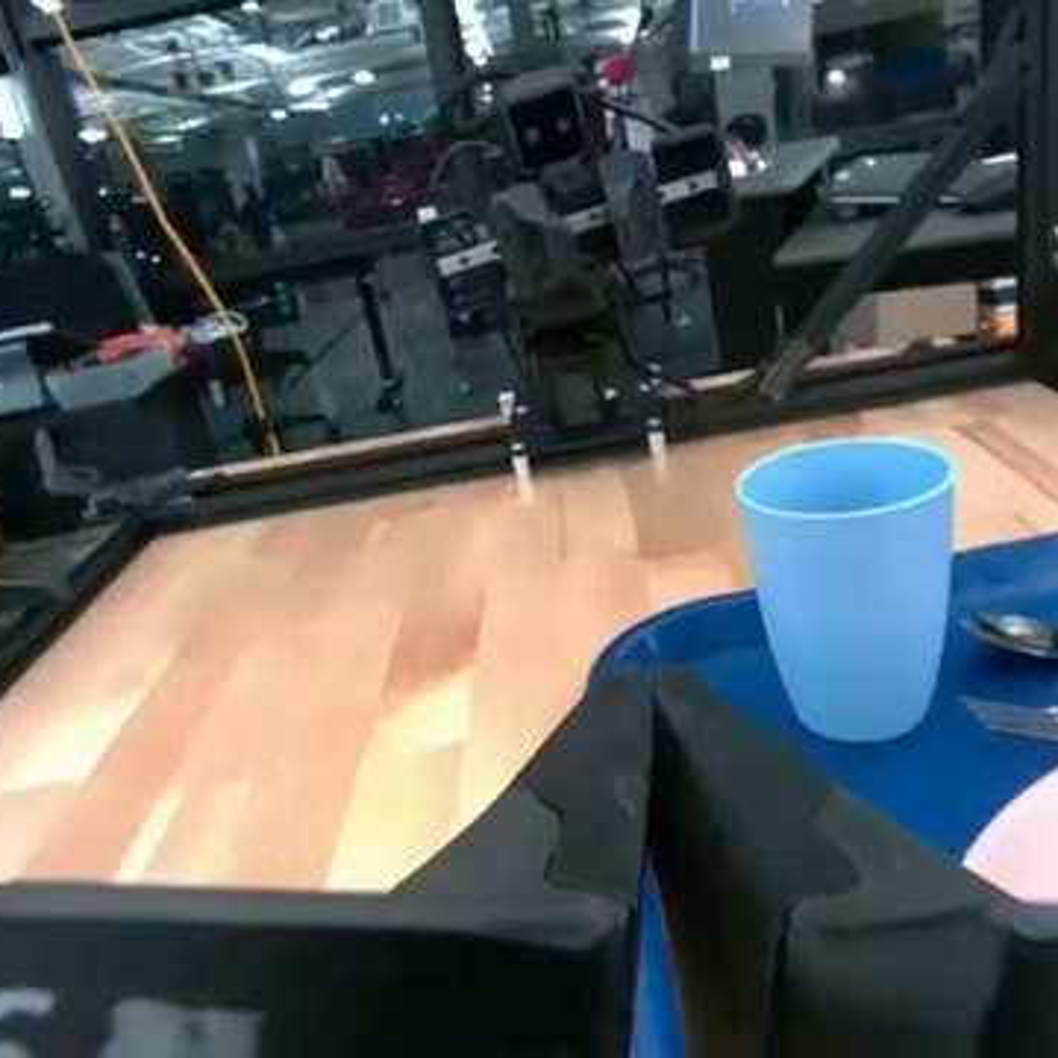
distance camera to the cup @ column 827, row 618 (inches): 13
required jaw opening for the cup @ column 827, row 618 (inches): 3
max dimension of the cup @ column 827, row 618 (inches): 5
